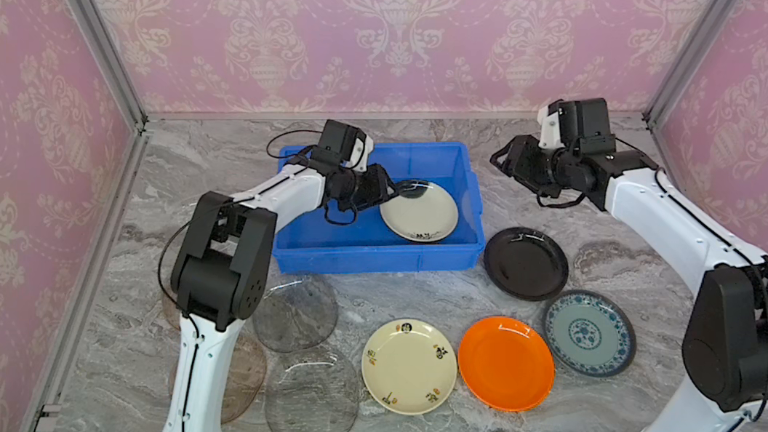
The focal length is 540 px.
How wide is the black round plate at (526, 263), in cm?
14.7
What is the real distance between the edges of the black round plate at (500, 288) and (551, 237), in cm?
13.8
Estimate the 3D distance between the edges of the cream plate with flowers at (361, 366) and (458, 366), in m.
0.156
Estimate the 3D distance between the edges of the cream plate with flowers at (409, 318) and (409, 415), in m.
0.152
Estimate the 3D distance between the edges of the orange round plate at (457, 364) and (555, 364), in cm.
15.5
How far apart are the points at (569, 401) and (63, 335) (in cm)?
87.1
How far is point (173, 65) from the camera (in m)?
1.178
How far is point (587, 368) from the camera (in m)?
0.865
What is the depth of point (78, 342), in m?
0.933
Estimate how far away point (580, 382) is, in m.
0.862
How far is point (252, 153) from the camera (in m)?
1.177
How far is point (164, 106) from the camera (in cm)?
127.0
